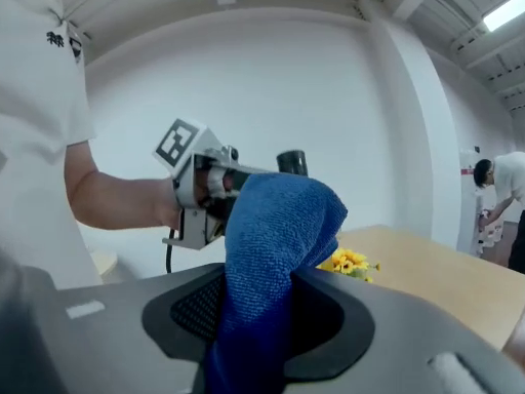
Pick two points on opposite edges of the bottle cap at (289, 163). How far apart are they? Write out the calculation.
Physical size ≈ 3.2 cm
Edges: (278, 165), (305, 162)
Apparent size = √((305 − 278)² + (165 − 162)²) = 27 px
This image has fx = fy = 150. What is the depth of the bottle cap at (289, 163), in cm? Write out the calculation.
Depth = focal length × physical size ÷ apparent size = 150 × 3.2 ÷ 27 = 17.8 cm
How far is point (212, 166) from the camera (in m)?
0.16
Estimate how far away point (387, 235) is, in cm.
78.0
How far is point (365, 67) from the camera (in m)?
0.94
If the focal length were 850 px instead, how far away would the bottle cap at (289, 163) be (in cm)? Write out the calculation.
Depth = focal length × physical size ÷ apparent size = 850 × 3.2 ÷ 27 = 100.7 cm
